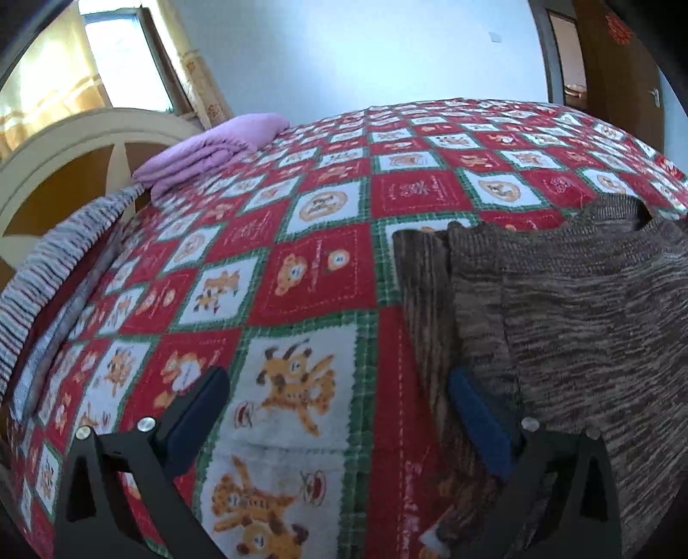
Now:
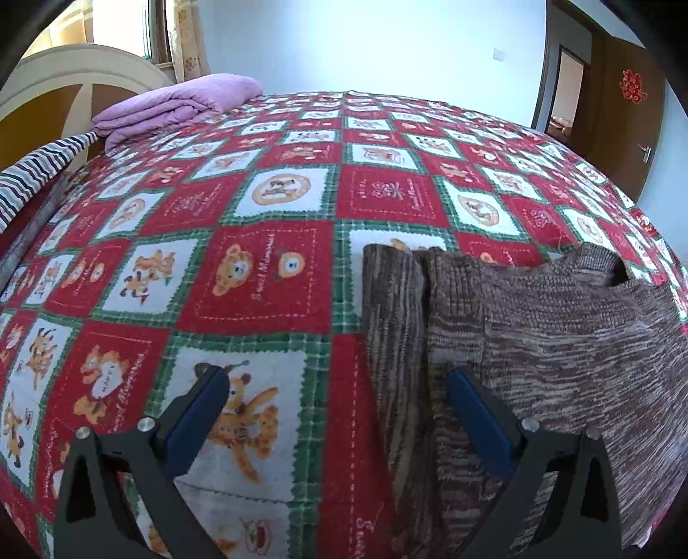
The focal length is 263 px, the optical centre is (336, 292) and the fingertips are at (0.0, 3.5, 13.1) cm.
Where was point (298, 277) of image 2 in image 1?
[344, 268]
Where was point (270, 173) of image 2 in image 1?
[311, 195]
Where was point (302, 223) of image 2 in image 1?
[344, 228]
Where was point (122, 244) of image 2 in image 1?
[190, 272]
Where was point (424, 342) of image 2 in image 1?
[450, 297]
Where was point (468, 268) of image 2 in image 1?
[484, 232]
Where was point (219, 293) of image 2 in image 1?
[281, 293]
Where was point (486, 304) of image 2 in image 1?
[503, 257]
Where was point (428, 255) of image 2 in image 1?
[448, 230]
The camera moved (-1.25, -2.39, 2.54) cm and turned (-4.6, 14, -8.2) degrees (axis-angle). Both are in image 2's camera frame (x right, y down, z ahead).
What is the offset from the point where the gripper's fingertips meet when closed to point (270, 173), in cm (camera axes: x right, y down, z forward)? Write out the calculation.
Match in image 1: (311, 195)
Lens distortion: too large to triangulate
Depth by eye ≈ 25.0 cm
Right of the camera ≈ -6.9 cm
Down from the camera ≈ -12.4 cm
From the fingertips = (right, down, depth) − fingertips = (-6.9, -12.4, 25.0) − (0.0, 3.5, 13.1) = (-6.9, -15.9, 11.9) cm
Between the fingers? no
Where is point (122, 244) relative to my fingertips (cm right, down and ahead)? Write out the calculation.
Match in image 1: (190, 272)
Lens distortion: too large to triangulate
Depth by eye ≈ 19.2 cm
Right of the camera ≈ -20.9 cm
Down from the camera ≈ -4.7 cm
From the fingertips = (right, down, depth) − fingertips = (-20.9, -4.7, 19.2) − (0.0, 3.5, 13.1) = (-20.9, -8.2, 6.1) cm
Between the fingers? no
